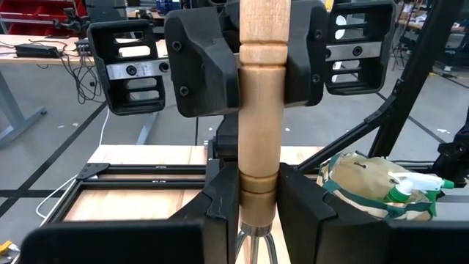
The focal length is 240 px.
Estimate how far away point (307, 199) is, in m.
0.069
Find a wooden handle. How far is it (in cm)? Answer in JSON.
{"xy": [264, 14], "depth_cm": 7.5}
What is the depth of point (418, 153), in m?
2.291
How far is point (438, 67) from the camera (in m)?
4.506
